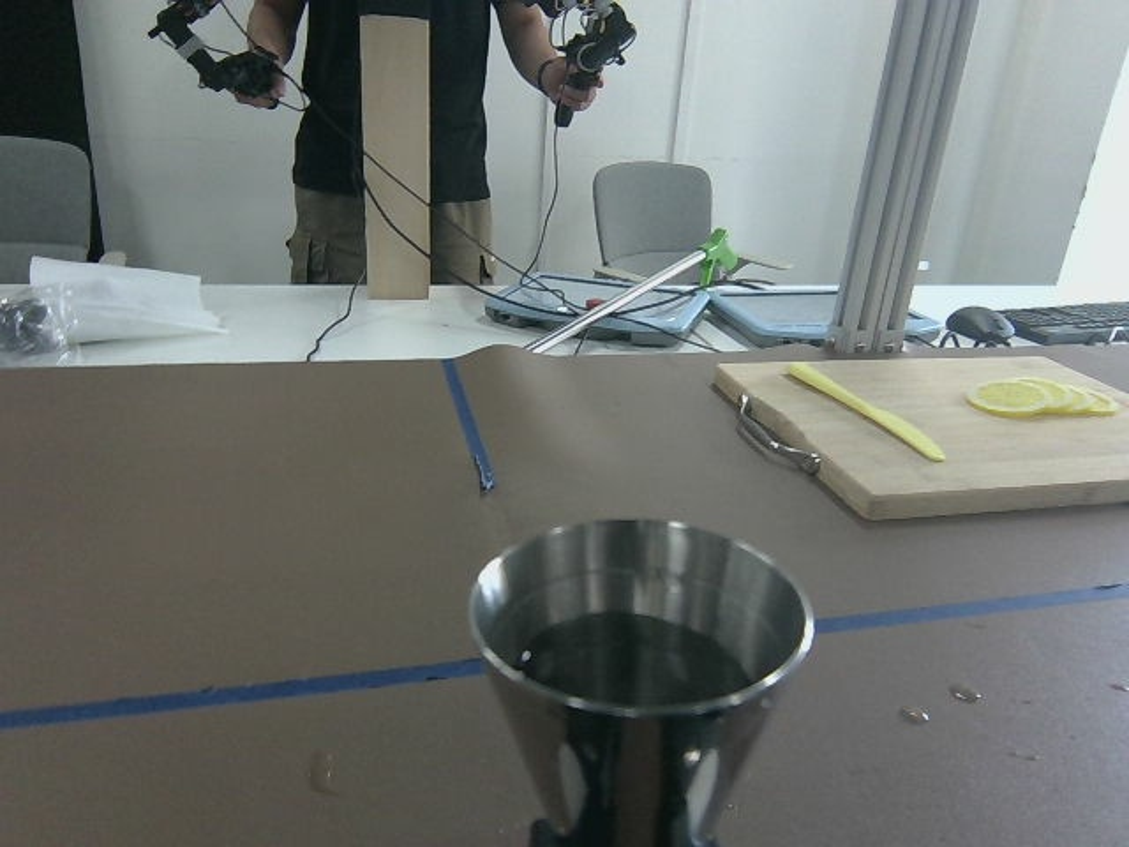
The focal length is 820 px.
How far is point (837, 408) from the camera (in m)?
0.599
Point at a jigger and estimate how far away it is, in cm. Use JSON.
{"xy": [641, 643], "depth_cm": 20.9}
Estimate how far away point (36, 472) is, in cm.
48.2
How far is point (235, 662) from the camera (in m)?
0.341
